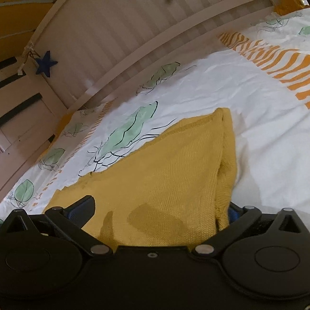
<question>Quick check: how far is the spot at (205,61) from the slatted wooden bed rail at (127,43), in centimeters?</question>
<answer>about 73.1 cm</answer>
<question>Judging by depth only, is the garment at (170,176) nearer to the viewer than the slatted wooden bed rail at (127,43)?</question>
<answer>yes</answer>
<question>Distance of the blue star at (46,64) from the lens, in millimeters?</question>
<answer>about 1230 mm</answer>
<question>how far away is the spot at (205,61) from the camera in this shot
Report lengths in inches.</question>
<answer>about 24.0 in</answer>
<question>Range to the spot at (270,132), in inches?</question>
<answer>about 5.4 in</answer>
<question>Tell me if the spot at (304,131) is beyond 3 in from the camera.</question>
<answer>yes</answer>
